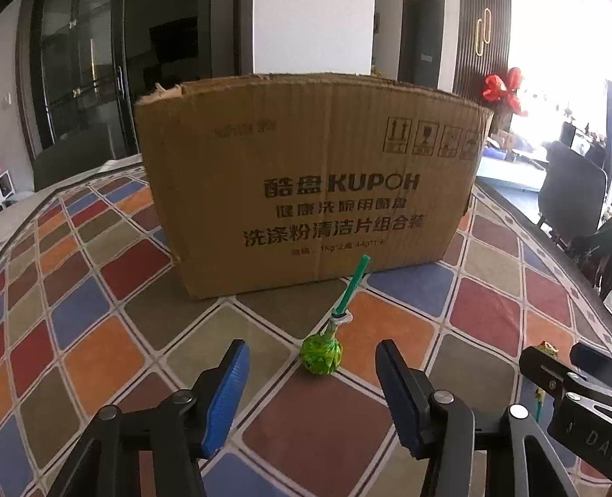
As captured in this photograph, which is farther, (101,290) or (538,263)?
(538,263)

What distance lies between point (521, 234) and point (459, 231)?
11.9cm

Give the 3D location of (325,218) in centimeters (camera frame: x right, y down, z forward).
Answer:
(1.3, -1.9, 17.6)

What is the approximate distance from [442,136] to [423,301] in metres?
0.127

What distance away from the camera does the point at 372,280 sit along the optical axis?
0.719 feet

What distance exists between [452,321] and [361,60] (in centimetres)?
143.0

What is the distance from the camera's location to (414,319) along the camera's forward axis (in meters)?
0.186

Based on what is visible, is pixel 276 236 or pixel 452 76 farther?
pixel 452 76

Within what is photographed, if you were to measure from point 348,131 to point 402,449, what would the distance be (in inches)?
7.09

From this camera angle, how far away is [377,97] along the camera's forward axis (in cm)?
12.9

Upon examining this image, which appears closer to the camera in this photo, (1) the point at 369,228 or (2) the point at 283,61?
(1) the point at 369,228

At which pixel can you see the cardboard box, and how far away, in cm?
(315, 178), 15.5 cm

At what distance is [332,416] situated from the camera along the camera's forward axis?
0.131 metres

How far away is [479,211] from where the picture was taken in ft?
1.080

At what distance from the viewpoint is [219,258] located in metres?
0.175

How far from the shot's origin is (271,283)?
0.664ft

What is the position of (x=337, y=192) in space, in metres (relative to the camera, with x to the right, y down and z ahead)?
(0.019, -0.035, 0.164)

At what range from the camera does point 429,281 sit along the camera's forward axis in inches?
8.60
